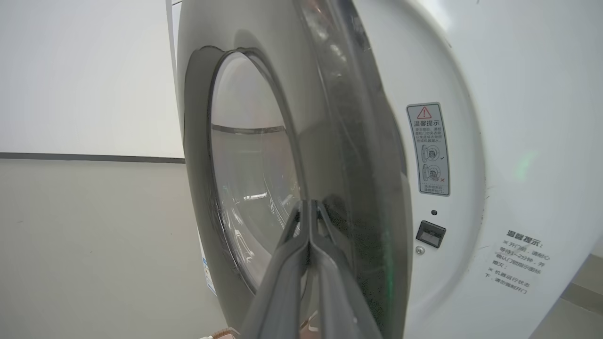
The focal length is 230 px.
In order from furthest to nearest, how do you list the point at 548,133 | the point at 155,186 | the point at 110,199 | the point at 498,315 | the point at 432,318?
1. the point at 155,186
2. the point at 110,199
3. the point at 432,318
4. the point at 498,315
5. the point at 548,133

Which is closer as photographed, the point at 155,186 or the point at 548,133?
the point at 548,133

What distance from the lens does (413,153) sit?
204 millimetres

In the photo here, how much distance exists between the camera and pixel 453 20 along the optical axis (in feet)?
0.499

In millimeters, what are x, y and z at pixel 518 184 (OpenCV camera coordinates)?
(147, 11, 147)

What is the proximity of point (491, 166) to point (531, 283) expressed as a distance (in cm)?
8.5

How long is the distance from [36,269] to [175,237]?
39.0cm

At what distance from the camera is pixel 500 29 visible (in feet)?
0.450

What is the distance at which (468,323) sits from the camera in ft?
0.613

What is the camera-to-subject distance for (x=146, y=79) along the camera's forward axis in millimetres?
1241

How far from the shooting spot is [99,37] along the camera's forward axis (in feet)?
3.556

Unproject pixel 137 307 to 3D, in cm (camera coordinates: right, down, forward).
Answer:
(-41.5, 36.6, 59.4)

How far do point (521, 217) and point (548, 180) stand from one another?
29 mm

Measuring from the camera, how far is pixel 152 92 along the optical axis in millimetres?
1259

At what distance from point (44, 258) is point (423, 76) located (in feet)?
3.620

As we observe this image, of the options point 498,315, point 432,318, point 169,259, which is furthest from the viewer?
point 169,259

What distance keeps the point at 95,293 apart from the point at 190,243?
0.947ft

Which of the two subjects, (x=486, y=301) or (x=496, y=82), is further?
(x=486, y=301)

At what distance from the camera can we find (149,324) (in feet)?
1.813

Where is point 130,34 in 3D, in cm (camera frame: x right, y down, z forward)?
(-84.5, -68.1, 115.7)

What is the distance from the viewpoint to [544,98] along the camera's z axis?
0.130 m

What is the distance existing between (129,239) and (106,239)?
7.9 cm

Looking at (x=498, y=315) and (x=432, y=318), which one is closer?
(x=498, y=315)
